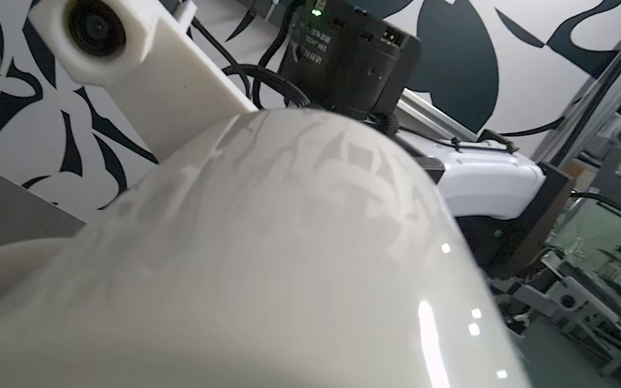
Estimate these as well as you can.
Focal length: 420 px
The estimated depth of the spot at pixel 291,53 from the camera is 21.7 centimetres.
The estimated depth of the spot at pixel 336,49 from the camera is 21.1 centimetres.
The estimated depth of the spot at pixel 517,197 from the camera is 43.0 centimetres.
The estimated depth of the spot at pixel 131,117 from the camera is 15.3 centimetres.
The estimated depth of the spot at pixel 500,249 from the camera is 46.0 centimetres.
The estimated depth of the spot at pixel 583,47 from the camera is 80.3 centimetres.
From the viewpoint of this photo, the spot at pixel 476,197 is 39.9 centimetres away.
